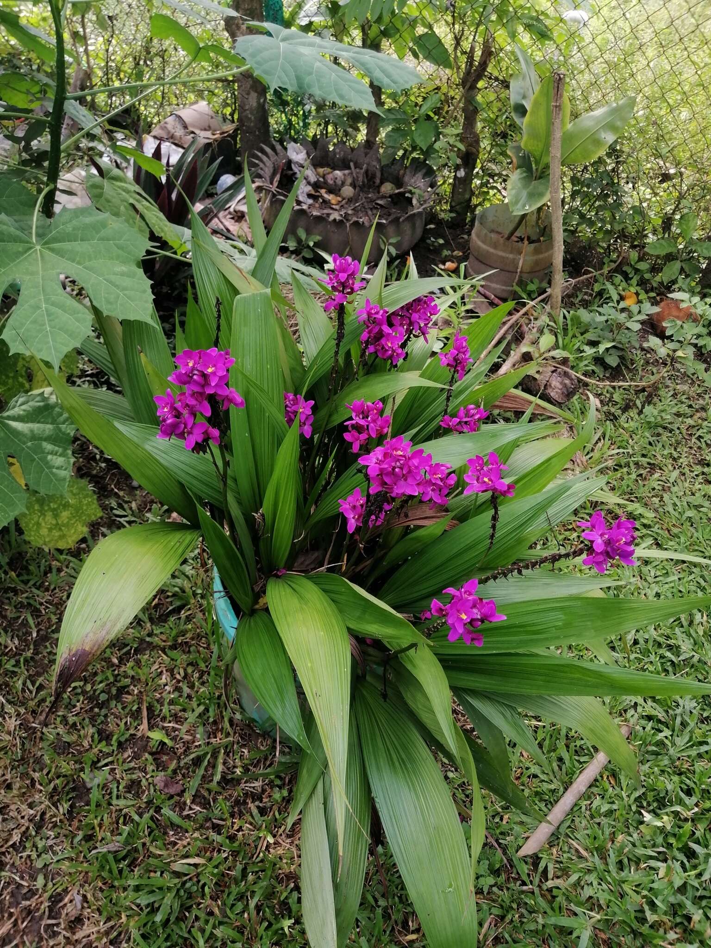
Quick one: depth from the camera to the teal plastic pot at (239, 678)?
4.5 feet.
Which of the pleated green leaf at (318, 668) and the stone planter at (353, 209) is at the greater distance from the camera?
The stone planter.
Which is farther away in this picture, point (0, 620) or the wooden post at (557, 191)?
The wooden post at (557, 191).
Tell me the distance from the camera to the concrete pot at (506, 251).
7.7 feet.
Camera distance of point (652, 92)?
8.2 feet.
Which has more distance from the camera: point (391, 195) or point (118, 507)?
Point (391, 195).
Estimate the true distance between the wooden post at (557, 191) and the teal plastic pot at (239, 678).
4.8 feet.
